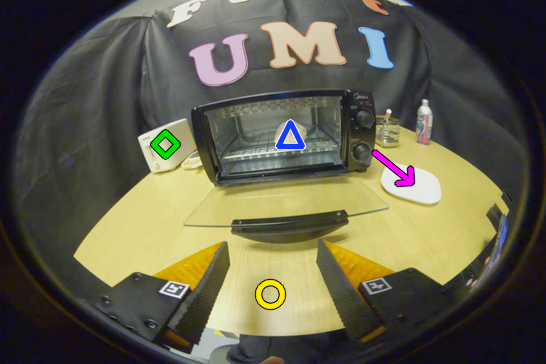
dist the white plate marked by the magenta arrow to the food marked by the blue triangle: 278 millimeters
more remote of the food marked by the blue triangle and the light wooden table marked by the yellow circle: the food
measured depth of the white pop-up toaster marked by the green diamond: 479 millimeters
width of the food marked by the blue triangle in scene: 58 millimeters
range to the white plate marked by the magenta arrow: 283 millimeters
